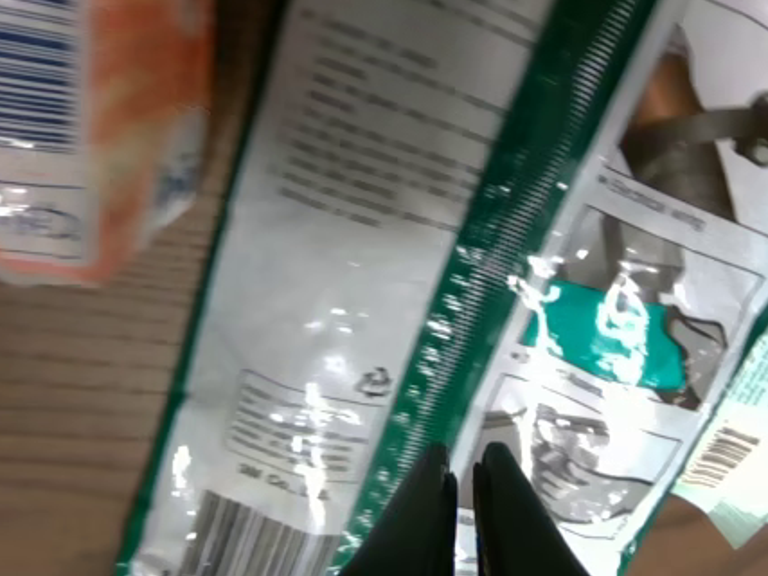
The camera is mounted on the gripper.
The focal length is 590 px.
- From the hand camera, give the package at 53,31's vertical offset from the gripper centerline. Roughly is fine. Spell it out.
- Up by seven centimetres.
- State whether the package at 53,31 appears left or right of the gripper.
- Left.
